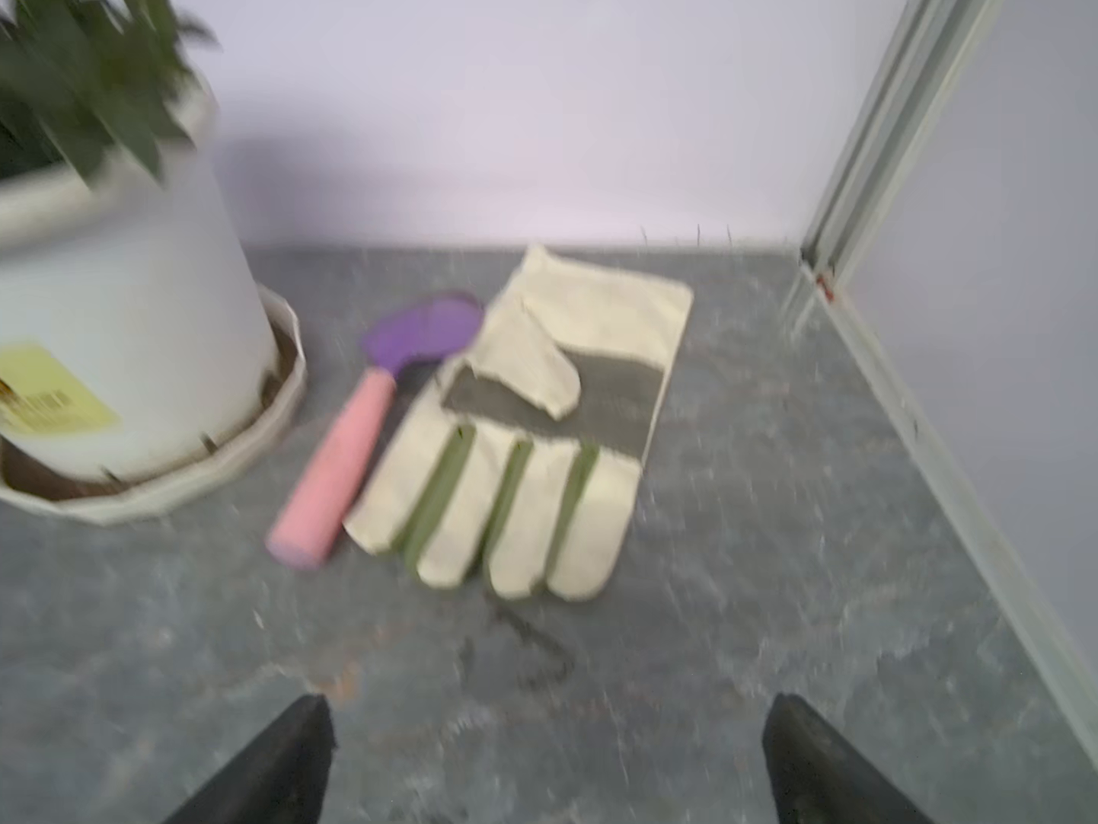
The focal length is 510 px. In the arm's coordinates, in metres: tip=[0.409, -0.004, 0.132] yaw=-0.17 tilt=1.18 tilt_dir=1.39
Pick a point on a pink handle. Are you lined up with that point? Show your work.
Pink handle: pixel (353, 435)
Spot straight below the gripper: (536, 823)
Offset right in the picture ≈ -0.099 m
Offset up in the picture ≈ 0.153 m
Picture right, in the arm's axes = (cos(yaw), sin(yaw)) = (cos(-0.17), sin(-0.17)) = (0.986, -0.169)
Picture up, in the arm's axes = (-sin(yaw), cos(yaw)) = (0.169, 0.986)
Move = offset right × picture right + offset up × picture up = -0.099 × (0.986, -0.169) + 0.153 × (0.169, 0.986) = (-0.072, 0.168) m
New position = tip + move = (0.409, -0.004) + (-0.072, 0.168) = (0.337, 0.164) m
Distance to move = √((-0.072)² + 0.168²) = 0.183 m
Lined up (within 0.02 m)? 0.183 ≥ 0.02, so no
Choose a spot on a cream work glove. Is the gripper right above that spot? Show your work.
Cream work glove: pixel (521, 451)
Spot straight below the gripper: (536, 823)
Offset right in the picture ≈ -0.010 m
Offset up in the picture ≈ 0.154 m
Picture right, in the arm's axes = (cos(yaw), sin(yaw)) = (cos(-0.17), sin(-0.17)) = (0.986, -0.169)
Picture up, in the arm's axes = (-sin(yaw), cos(yaw)) = (0.169, 0.986)
Move = offset right × picture right + offset up × picture up = -0.010 × (0.986, -0.169) + 0.154 × (0.169, 0.986) = (0.016, 0.154) m
New position = tip + move = (0.409, -0.004) + (0.016, 0.154) = (0.425, 0.150) m
Distance to move = √(0.016² + 0.154²) = 0.155 m
Lined up (within 0.02 m)? 0.155 ≥ 0.02, so no
